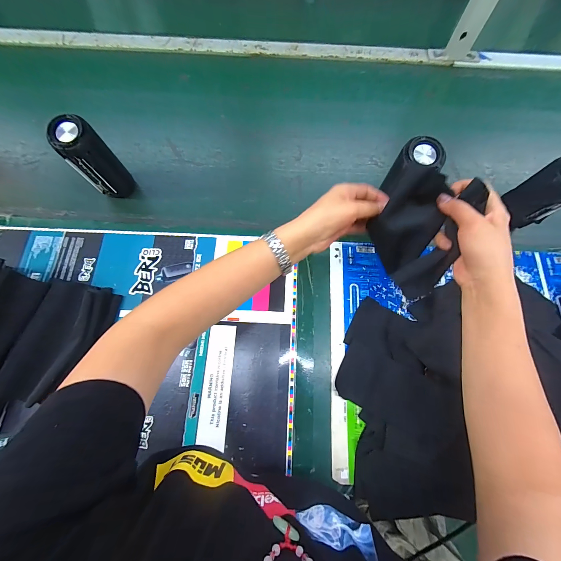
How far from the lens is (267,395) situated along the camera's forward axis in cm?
39.9

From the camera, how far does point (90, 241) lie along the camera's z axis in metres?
0.48

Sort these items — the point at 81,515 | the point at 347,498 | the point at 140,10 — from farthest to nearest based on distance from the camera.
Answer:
the point at 140,10 → the point at 347,498 → the point at 81,515

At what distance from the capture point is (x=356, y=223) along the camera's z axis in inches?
15.17

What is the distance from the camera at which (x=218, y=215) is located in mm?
514

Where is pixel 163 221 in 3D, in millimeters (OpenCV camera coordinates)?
(-222, -111, 503)

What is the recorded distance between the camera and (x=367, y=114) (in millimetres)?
576

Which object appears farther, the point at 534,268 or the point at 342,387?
the point at 534,268

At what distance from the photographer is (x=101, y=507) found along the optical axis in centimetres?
15.3

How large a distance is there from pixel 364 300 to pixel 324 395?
16.4cm

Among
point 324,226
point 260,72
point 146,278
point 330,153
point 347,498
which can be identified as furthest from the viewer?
point 260,72

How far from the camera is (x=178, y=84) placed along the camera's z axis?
0.61m

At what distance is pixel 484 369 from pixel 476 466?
4.41 inches

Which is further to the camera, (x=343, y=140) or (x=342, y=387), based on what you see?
(x=343, y=140)

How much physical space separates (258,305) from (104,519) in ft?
1.03

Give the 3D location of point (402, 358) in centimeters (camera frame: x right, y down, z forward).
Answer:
(18.9, 12.0, 41.2)

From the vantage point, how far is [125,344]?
0.25 metres

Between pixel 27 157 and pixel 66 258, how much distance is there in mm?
252

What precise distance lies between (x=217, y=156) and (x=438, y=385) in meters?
0.57

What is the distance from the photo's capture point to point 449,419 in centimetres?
37.1

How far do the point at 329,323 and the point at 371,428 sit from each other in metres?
0.16

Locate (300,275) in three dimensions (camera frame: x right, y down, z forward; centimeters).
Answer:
(3.4, -0.8, 46.0)

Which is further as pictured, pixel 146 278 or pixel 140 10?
pixel 140 10
